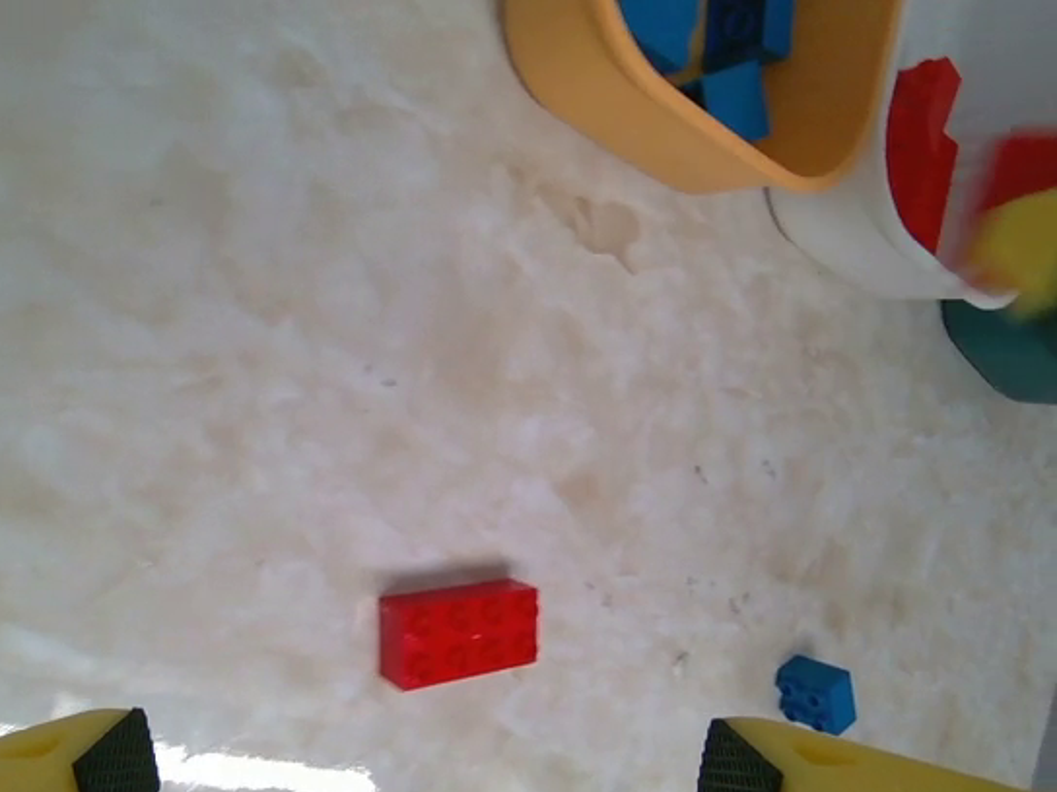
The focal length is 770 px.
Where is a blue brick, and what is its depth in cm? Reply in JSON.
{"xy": [731, 43], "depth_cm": 33.6}
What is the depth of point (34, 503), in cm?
23.0
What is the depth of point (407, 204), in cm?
28.3
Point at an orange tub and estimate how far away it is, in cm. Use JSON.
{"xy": [576, 57], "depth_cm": 26.5}
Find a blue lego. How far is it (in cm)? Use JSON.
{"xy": [817, 690], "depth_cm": 40.7}
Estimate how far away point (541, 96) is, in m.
0.30
